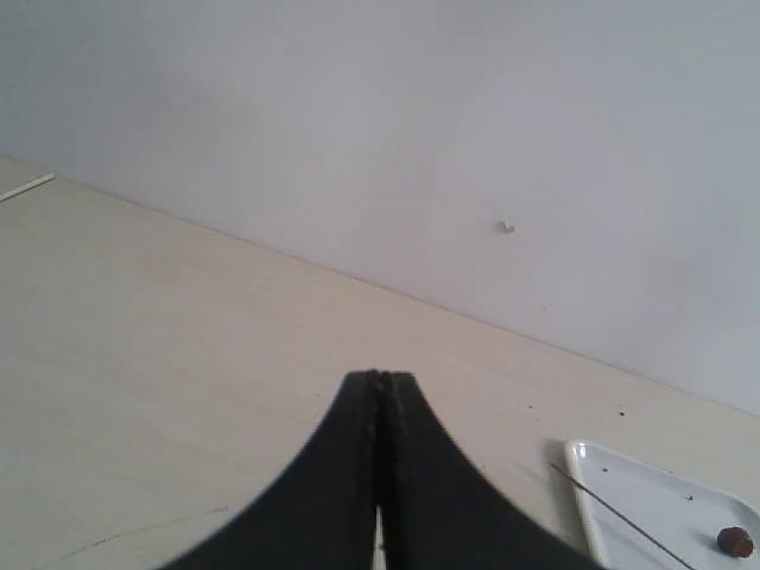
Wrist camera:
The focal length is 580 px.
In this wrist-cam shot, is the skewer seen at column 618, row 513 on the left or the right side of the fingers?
right
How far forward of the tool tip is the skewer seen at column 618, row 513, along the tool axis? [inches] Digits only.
10.8
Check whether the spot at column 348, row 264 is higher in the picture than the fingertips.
yes
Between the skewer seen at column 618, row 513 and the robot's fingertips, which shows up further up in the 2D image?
the robot's fingertips
